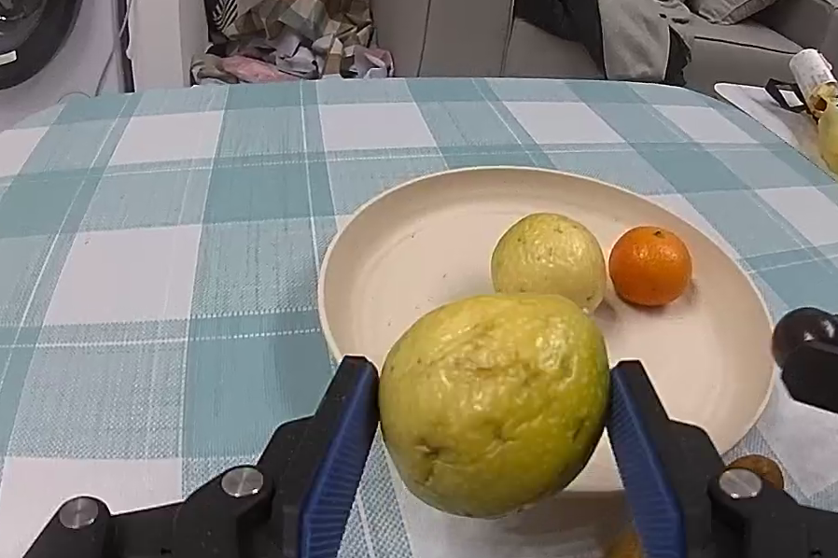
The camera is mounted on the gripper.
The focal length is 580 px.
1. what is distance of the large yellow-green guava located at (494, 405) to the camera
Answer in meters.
about 0.10m
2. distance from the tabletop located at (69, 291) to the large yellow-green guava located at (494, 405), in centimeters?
about 23cm
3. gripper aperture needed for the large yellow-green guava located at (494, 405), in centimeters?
about 4cm
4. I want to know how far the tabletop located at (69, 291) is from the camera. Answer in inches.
about 9in
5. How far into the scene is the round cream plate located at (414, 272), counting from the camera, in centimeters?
about 26cm
